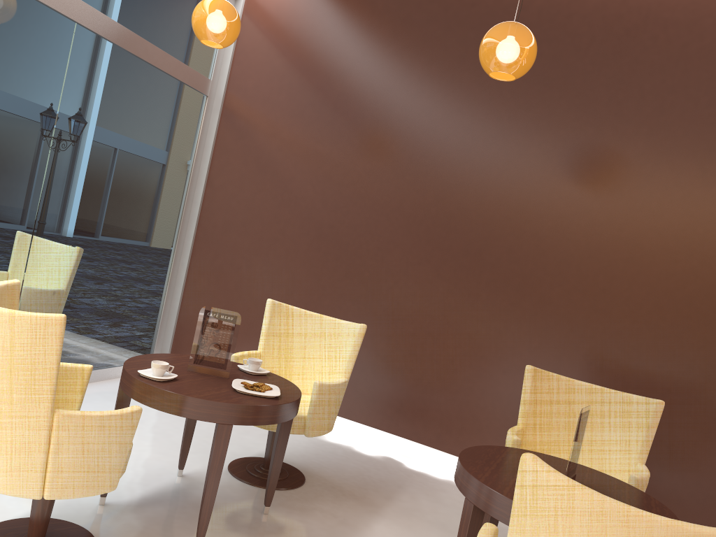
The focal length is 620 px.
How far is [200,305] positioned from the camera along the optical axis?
18.2 feet

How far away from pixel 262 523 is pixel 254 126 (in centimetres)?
346

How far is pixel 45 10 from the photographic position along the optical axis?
3.77 m

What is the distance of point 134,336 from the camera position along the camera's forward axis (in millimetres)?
5227

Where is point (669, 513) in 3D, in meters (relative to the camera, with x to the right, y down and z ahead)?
(1.25, 0.98, 2.48)

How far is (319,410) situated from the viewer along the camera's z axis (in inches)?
138

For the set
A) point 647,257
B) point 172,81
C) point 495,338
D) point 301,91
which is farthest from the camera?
point 301,91

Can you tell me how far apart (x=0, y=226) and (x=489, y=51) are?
3.05 metres

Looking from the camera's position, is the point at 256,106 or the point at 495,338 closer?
the point at 495,338

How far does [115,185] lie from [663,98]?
12.9 feet

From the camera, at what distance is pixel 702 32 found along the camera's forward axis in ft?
13.4

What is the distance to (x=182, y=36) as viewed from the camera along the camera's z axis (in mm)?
4985

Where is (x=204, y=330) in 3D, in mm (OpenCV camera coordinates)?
(-765, 308, 3089)

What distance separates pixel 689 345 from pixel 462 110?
232 cm

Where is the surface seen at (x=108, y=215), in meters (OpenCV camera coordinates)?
(-1.87, -0.39, 4.63)

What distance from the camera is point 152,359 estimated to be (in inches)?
125

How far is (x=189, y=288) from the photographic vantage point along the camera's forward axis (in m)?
5.58

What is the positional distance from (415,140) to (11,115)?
9.25ft

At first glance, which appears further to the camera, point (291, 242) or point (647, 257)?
point (291, 242)

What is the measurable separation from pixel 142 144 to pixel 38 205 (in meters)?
1.04

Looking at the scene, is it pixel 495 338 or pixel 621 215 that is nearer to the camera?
pixel 621 215

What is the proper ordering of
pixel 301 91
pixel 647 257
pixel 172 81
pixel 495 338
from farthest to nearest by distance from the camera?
1. pixel 301 91
2. pixel 172 81
3. pixel 495 338
4. pixel 647 257

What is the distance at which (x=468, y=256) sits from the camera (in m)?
4.72
